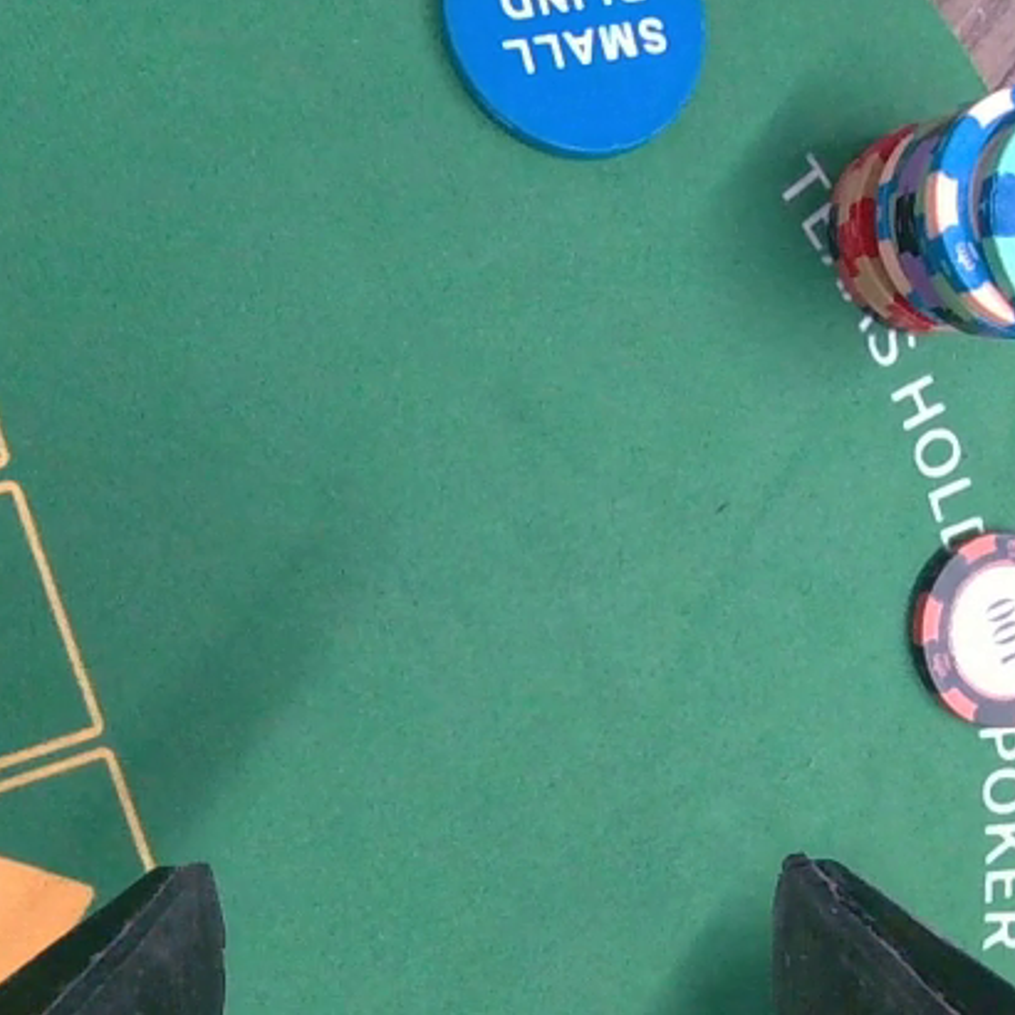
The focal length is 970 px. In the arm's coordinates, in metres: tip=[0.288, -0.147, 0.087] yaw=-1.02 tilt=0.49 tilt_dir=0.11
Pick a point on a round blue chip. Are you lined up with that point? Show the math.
Round blue chip: pixel (585, 58)
Going straight down, the gripper lands at: (402, 771)
Error right in the image ≈ 0.033 m
Error up in the image ≈ 0.126 m
Image right, in the arm's axes = (cos(yaw), sin(yaw)) = (cos(-1.02), sin(-1.02)) = (0.523, -0.852)
Image up, in the arm's axes = (-sin(yaw), cos(yaw)) = (0.852, 0.523)
Move = error right * image right + error up * image up = 0.033 * (0.523, -0.852) + 0.126 * (0.852, 0.523) = (0.125, 0.038) m
New position = tip + move = (0.288, -0.147) + (0.125, 0.038) = (0.413, -0.109) m
Distance to move = sqrt(0.125^2 + 0.038^2) = 0.131 m
Lined up (within 0.02 m)? 0.131 >= 0.02, so no
